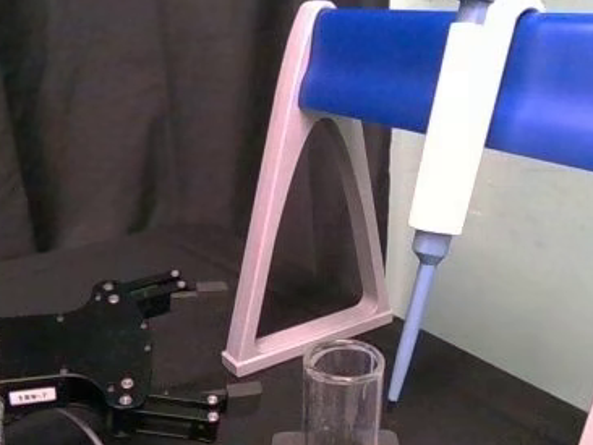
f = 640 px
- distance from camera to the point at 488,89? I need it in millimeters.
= 307
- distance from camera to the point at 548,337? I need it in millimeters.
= 838
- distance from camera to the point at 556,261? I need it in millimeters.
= 800
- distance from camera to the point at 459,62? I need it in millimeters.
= 306
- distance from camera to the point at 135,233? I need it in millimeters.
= 797
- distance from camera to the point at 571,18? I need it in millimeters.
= 304
